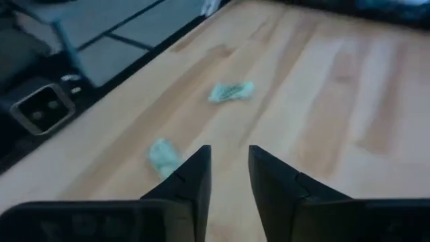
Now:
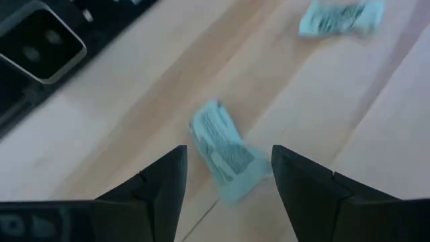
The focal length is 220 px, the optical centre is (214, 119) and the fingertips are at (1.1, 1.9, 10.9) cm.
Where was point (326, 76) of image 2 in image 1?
[225, 122]
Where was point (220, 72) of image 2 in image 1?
[165, 123]
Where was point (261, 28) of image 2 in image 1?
[189, 98]
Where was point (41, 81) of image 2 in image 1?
[40, 133]
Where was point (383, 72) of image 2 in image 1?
[254, 118]
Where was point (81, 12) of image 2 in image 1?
[70, 90]
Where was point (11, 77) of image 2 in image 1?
[9, 132]
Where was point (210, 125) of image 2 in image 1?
[160, 152]
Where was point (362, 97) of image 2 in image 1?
[244, 131]
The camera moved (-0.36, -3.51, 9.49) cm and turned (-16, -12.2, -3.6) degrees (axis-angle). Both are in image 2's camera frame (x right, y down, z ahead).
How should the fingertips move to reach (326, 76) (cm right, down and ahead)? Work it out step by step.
Match in image 1: (225, 122)
Lens distortion: small
Corrected for the turn = (225, 122) rotated by (16, 12.2, 3.6) degrees = (277, 60)
Disparity in x = 277 - 326 = -49 px
Pixels from centre = 277 - 214 = 63 px
Depth = (focal length · move right - pixels from centre · move ahead) / disparity = (220 · (-0.36) - 63 · 9.49) / (-49) = (-79.2 - 597.87) / (-49) = -677.07 / (-49) = 13.8 cm
Right of the camera = (x - centre x) · depth / focal length = (326 - 214) · 13.8 / 220 = 7.0 cm
Down from the camera = (y - centre y) · depth / focal length = (76 - 119) · 13.8 / 220 = -2.7 cm
From the fingertips = (right, down, depth) - fingertips = (7.0, -2.7, 13.8) - (1.1, 1.9, 10.9) = (5.9, -4.6, 2.9) cm
Is that point where the fingertips would close? no
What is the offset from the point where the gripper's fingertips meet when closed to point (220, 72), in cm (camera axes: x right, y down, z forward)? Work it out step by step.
Match in image 1: (165, 123)
Lens distortion: small
Corrected for the turn = (165, 123) rotated by (16, 12.2, 3.6) degrees = (214, 59)
Disparity in y = 59 - 72 = -13 px
Pixels from centre = 59 - 119 = -60 px
Depth = (focal length · move down - pixels from centre · move ahead) / disparity = (220 · (-3.51) - (-60) · 9.49) / (-13) = (-772.2 - (-569.4)) / (-13) = -202.8 / (-13) = 15.6 cm
Right of the camera = (x - centre x) · depth / focal length = (220 - 214) · 15.6 / 220 = 0.4 cm
Down from the camera = (y - centre y) · depth / focal length = (72 - 119) · 15.6 / 220 = -3.3 cm
From the fingertips = (right, down, depth) - fingertips = (0.4, -3.3, 15.6) - (1.1, 1.9, 10.9) = (-0.7, -5.2, 4.7) cm
Is that point where the fingertips would close? no
